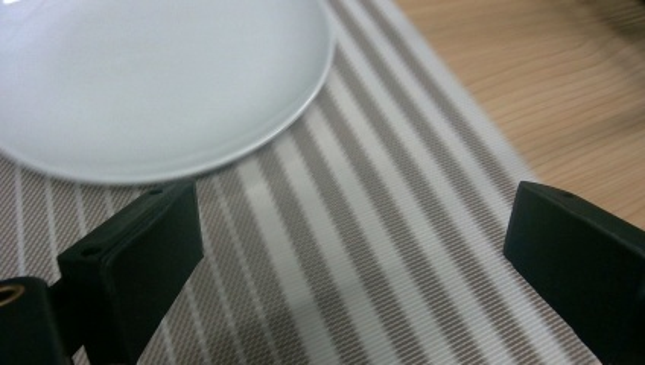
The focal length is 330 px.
What's the spatial distance between the point at (451, 61) and the point at (263, 289)?
(A) 0.189 metres (B) 0.354 metres
Answer: A
Between the point at (263, 289) and the point at (522, 23), which is nearer the lens?
(A) the point at (263, 289) (B) the point at (522, 23)
Answer: A
Distance from the point at (543, 342) to the point at (60, 31)?
(A) 0.147 metres (B) 0.315 metres
Answer: B
Can you tell how far the point at (451, 61) is from the camera?
(A) 0.054 metres (B) 0.223 metres (C) 0.109 metres
Answer: B
depth check: the point at (60, 31) beyond the point at (539, 15)?
(A) No (B) Yes
Answer: A
Looking at this photo, what's the depth of the point at (587, 119)?
(A) 0.099 metres (B) 0.207 metres
Answer: B
